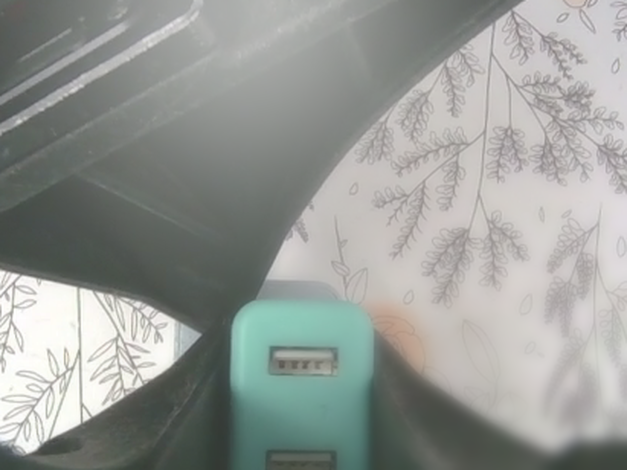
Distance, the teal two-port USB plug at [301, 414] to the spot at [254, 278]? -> A string stretched from the teal two-port USB plug at [301, 414] to the spot at [254, 278] would measure 4cm.
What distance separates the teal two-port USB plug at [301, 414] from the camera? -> The camera sees the teal two-port USB plug at [301, 414] at a depth of 11cm.
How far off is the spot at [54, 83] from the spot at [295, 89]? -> The distance from the spot at [295, 89] to the spot at [54, 83] is 4cm.
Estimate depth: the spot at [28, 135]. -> The z-distance from the camera to the spot at [28, 135] is 7cm.
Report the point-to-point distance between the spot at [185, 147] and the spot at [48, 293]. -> distance from the spot at [185, 147] to the spot at [48, 293] is roughly 10cm
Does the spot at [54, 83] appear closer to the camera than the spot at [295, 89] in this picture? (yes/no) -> yes
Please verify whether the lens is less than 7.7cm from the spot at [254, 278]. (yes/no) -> no
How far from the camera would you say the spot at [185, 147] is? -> Measured from the camera, the spot at [185, 147] is 10cm away.
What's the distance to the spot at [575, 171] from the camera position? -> The estimated depth of the spot at [575, 171] from the camera is 20cm.
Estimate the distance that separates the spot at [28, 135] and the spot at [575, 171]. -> The estimated distance from the spot at [575, 171] to the spot at [28, 135] is 17cm.
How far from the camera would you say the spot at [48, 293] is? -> Measured from the camera, the spot at [48, 293] is 18cm away.
